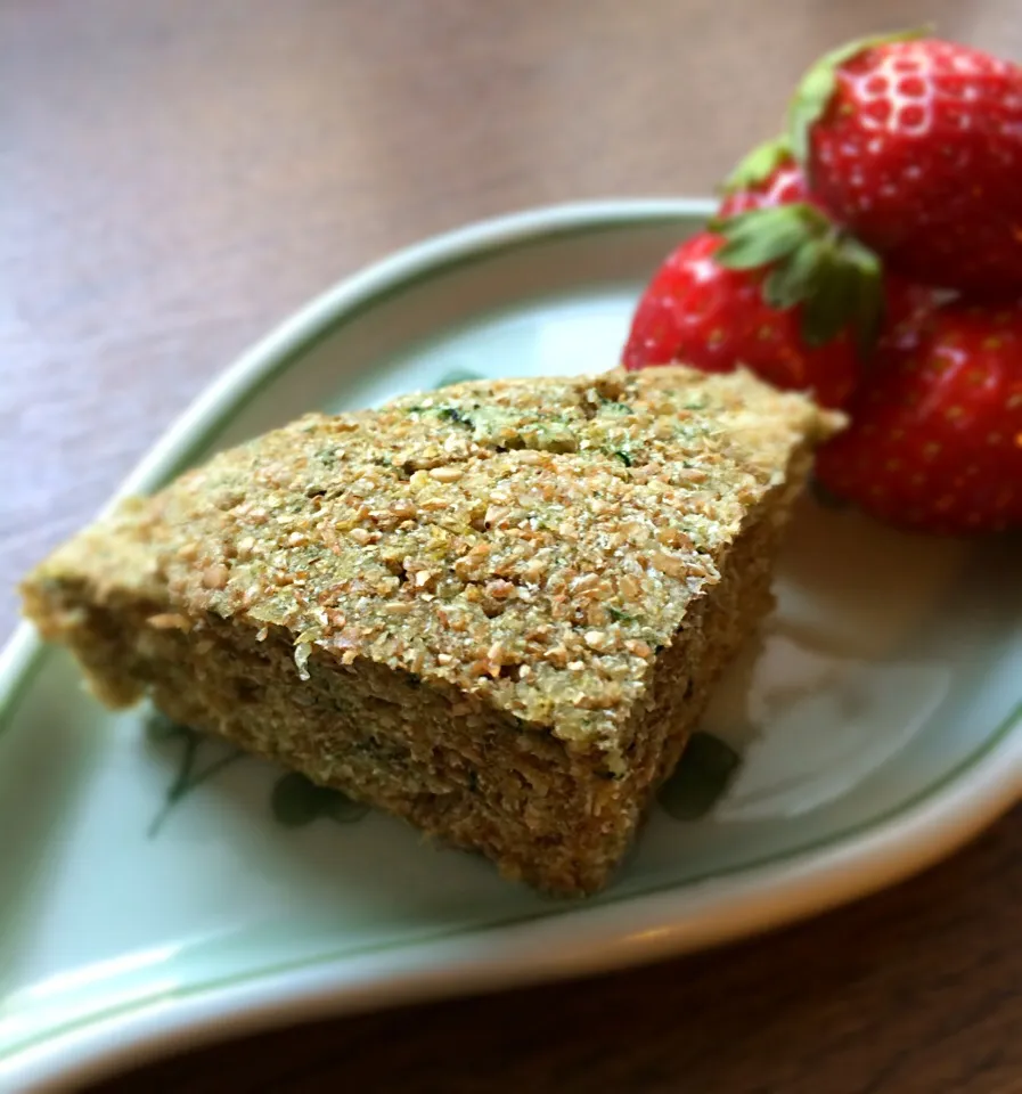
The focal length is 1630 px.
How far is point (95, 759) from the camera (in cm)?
19.1
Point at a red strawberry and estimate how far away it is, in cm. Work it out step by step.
Pixel: (744, 325)
Opposite edges: (639, 302), (913, 320)
Apparent size = sqrt((913 - 639)**2 + (320 - 302)**2) = 275 px
Real size ~ 3.4 cm
Depth = focal length * real size / apparent size = 1630 * 3.4 / 275 = 20.2 cm
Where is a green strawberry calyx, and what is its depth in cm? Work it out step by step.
Pixel: (809, 270)
Opposite edges: (718, 218), (880, 323)
Apparent size = sqrt((880 - 718)**2 + (323 - 218)**2) = 193 px
Real size ~ 2.3 cm
Depth = focal length * real size / apparent size = 1630 * 2.3 / 193 = 19.4 cm
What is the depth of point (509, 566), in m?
0.165
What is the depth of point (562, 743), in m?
0.158
